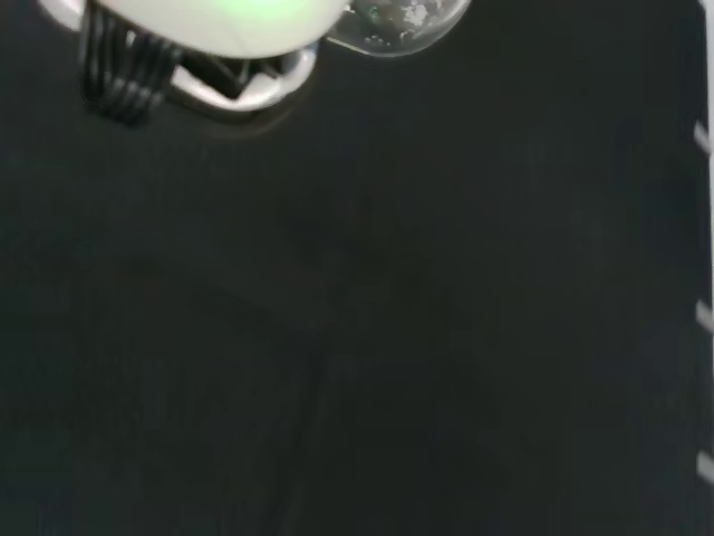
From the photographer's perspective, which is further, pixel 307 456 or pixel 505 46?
pixel 505 46

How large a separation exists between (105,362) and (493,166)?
35.1 cm

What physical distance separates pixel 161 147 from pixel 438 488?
0.872 ft

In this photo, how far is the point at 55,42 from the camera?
0.33m

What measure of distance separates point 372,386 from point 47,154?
220 millimetres

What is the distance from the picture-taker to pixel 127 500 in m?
0.31

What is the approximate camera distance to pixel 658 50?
839mm

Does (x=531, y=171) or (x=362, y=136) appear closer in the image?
(x=362, y=136)

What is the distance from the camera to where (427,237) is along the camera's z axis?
1.578 ft

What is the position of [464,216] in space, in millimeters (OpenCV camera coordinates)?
(79, -40, 514)

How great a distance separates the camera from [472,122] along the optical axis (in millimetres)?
547

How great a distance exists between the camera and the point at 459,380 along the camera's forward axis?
1.541 feet

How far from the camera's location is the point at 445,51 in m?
0.54

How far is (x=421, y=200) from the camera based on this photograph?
1.592 ft

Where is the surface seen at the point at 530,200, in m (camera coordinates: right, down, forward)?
(0.144, -0.058, 0.578)

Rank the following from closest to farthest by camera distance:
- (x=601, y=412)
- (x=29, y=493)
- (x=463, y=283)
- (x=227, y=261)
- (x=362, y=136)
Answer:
(x=29, y=493)
(x=227, y=261)
(x=362, y=136)
(x=463, y=283)
(x=601, y=412)

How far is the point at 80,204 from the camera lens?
322 millimetres

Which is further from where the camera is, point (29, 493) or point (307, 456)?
point (307, 456)

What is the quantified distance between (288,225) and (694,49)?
2.518 ft

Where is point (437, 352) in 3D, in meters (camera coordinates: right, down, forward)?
(0.053, 0.057, 0.462)

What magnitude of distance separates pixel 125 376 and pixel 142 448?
0.03 meters

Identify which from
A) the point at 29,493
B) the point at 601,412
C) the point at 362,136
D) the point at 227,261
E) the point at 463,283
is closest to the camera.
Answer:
the point at 29,493

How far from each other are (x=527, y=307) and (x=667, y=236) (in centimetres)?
28.8
